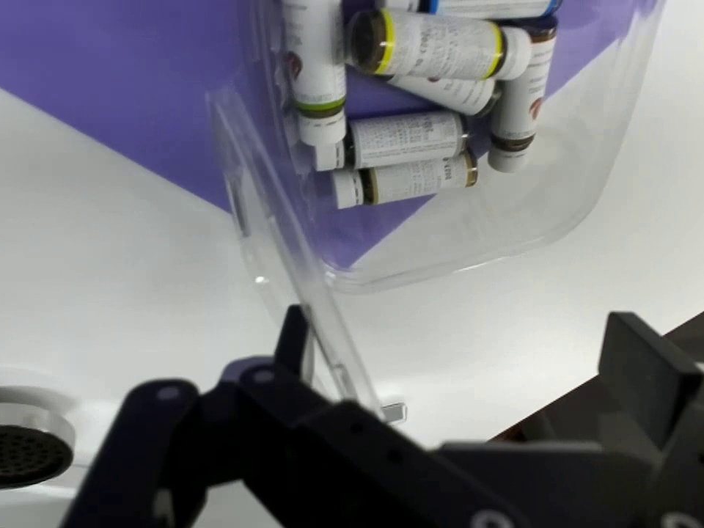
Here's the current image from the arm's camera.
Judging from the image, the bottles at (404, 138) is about 77 mm long.
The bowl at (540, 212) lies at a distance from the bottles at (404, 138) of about 148 mm.
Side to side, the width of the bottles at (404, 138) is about 22 mm.
